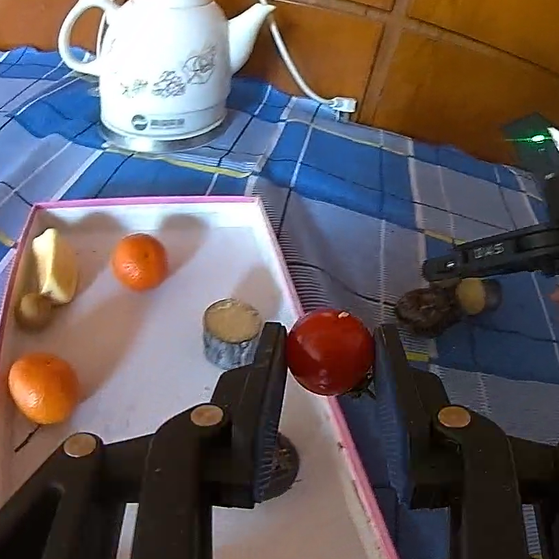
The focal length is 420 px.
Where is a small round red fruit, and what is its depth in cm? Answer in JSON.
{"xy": [328, 347], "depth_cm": 11.1}
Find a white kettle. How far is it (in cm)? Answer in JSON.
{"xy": [168, 57], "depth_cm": 35.5}
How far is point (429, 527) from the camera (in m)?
0.18
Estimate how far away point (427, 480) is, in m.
0.06
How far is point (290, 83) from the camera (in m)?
0.57
